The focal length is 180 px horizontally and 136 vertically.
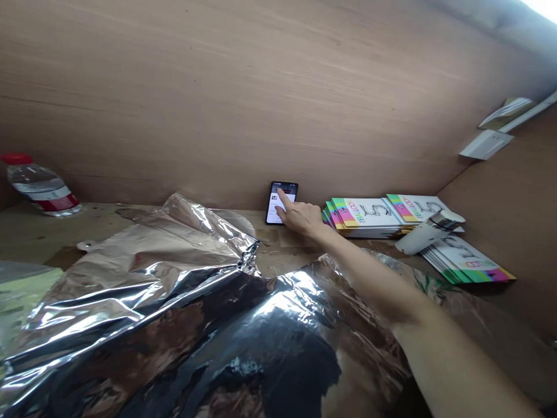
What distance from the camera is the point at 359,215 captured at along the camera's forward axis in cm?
50.7

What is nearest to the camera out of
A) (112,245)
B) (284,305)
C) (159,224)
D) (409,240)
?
(284,305)

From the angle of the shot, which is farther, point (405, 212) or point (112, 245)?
point (405, 212)

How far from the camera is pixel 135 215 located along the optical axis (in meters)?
0.482

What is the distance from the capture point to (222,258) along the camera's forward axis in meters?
0.399

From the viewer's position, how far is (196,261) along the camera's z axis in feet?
1.263

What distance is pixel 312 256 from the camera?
1.517 feet

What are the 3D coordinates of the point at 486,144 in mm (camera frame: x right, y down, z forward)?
(546, -225, 437)

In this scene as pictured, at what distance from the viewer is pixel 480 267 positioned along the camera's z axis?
432mm

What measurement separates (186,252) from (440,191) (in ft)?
2.705

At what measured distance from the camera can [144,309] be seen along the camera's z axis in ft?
1.008

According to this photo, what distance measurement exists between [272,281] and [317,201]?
332 mm

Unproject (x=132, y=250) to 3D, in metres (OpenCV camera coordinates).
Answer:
(-0.291, 0.110, 0.389)

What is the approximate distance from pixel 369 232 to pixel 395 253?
0.376 ft

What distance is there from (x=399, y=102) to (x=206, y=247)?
594mm

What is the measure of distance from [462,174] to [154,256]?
89.9 centimetres

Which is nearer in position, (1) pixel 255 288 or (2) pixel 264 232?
(1) pixel 255 288

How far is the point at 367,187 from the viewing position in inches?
23.27

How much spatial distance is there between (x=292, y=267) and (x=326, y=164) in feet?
1.168

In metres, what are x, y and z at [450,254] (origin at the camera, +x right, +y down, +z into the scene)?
(0.473, 0.166, 0.468)

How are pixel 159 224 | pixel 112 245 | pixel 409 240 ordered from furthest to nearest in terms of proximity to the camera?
pixel 409 240 → pixel 159 224 → pixel 112 245

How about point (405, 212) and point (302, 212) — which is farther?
point (405, 212)

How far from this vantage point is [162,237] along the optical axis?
432mm
